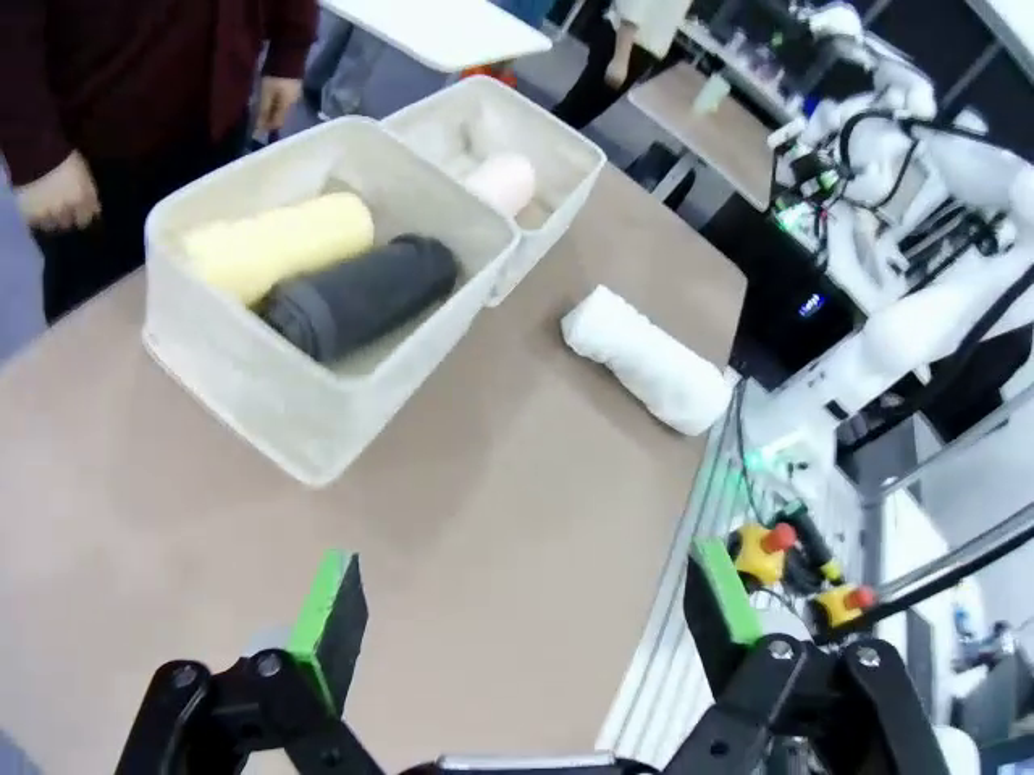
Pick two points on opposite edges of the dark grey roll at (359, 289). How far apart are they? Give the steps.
Actual size ~ 7.4 cm
Edges: (348, 260), (378, 336)
Size in pixels = sqrt((378 - 348)**2 + (336 - 260)**2) = 82 px
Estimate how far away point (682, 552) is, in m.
0.808
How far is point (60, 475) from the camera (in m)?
0.343
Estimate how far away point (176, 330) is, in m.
0.404
